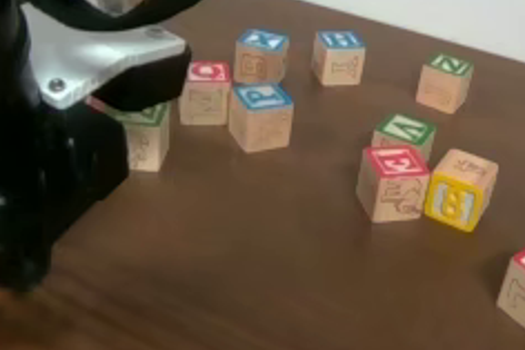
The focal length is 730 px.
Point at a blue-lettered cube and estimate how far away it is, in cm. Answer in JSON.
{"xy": [261, 110], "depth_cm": 43.5}
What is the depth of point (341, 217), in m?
0.404
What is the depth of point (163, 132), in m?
0.414
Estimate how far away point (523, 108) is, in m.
0.552
